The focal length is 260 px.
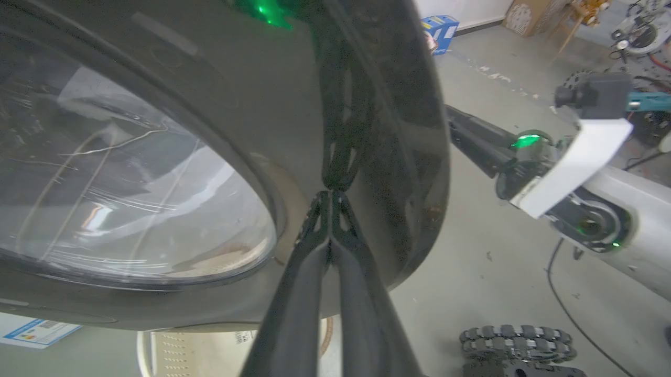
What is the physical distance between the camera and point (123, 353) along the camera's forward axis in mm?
473

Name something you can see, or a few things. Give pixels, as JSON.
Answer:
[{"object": "blue box", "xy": [440, 29]}]

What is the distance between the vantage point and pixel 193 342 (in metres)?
0.493
